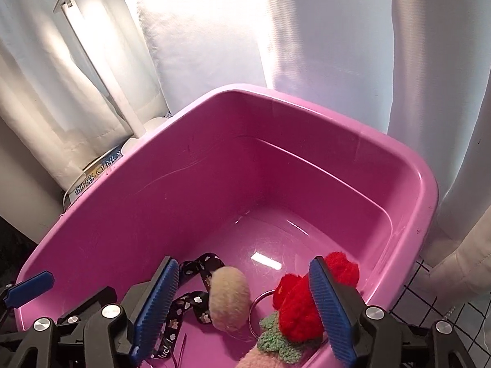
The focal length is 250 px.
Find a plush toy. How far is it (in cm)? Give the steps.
Position in the image: (227, 297)
Opposite edges: (208, 298), (251, 301)
Size in pixels = √((251 - 208)² + (301 - 298)²) = 43 px
Actual size ≈ 4.6 cm
Distance = focal length × actual size / size in pixels = 250 × 4.6 / 43 = 26.7 cm
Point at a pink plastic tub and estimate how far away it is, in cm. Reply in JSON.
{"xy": [181, 191], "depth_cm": 29.4}
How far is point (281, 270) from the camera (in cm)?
31.8
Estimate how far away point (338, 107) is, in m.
0.217
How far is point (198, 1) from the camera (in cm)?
25.5
